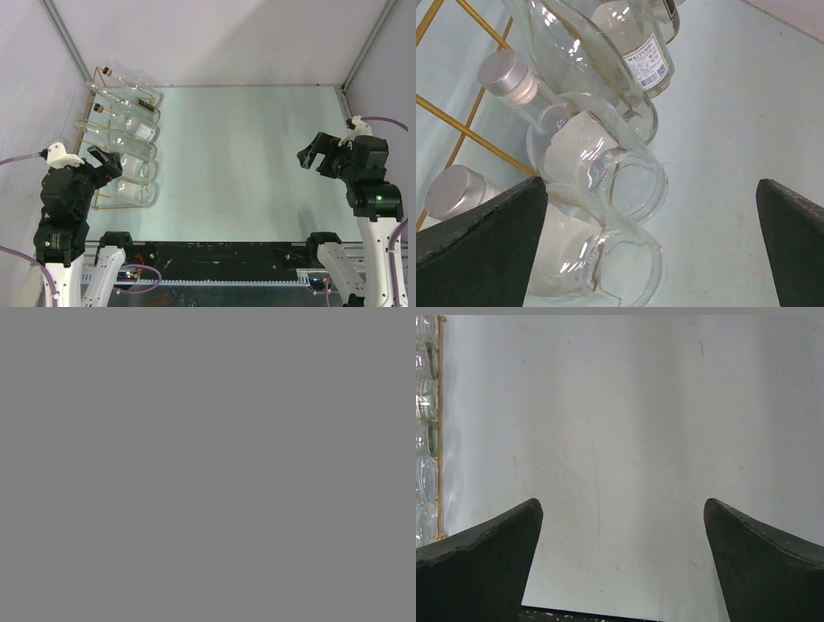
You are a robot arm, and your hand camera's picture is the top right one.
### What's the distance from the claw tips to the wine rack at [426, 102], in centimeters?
17.3 centimeters.

